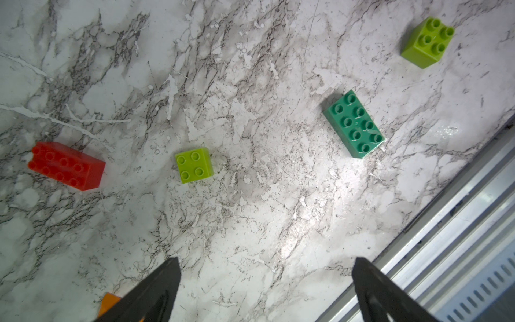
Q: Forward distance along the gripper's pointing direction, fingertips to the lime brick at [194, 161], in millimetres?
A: about 110mm
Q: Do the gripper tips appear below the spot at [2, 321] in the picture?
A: no
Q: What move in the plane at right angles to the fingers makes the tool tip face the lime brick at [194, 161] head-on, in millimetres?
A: 74mm to the left / 4mm up
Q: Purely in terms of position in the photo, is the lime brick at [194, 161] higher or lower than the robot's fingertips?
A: higher
